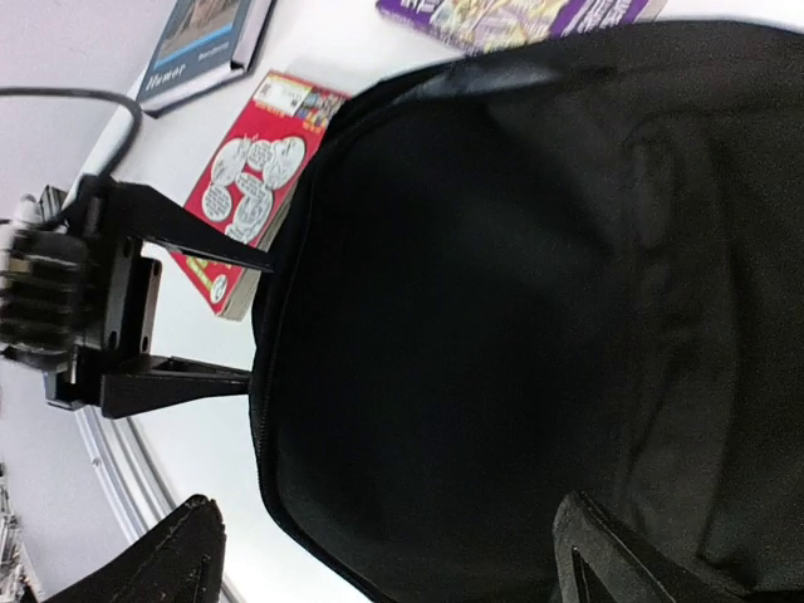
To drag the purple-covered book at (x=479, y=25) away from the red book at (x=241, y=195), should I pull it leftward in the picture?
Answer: no
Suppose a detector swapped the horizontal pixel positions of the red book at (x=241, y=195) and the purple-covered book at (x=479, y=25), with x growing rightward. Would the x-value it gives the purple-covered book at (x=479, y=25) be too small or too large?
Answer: too small
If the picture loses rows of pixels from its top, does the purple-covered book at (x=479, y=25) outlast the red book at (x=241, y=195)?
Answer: no
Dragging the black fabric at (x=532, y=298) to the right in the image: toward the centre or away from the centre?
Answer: away from the centre
